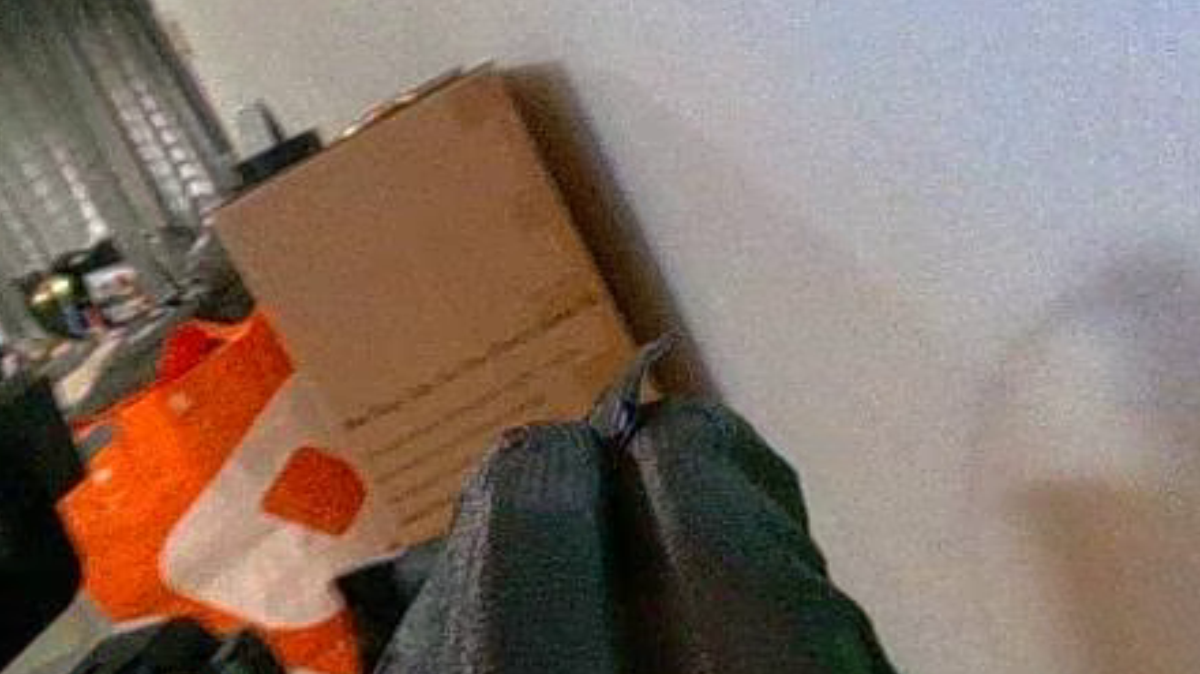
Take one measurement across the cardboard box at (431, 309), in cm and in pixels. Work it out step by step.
Physical size ≈ 17.8 cm
Opposite edges: (311, 379), (574, 228)
Size in the image = √((574 − 311)² + (379 − 228)²) = 303 px
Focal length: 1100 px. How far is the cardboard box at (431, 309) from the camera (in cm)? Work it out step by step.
Distance = focal length × physical size / size in the image = 1100 × 17.8 / 303 = 64.6 cm
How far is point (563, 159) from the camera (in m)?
0.71
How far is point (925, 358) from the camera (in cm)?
41.6
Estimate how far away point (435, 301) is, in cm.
63.7
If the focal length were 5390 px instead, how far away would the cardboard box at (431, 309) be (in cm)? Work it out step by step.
Distance = focal length × physical size / size in the image = 5390 × 17.8 / 303 = 316.6 cm
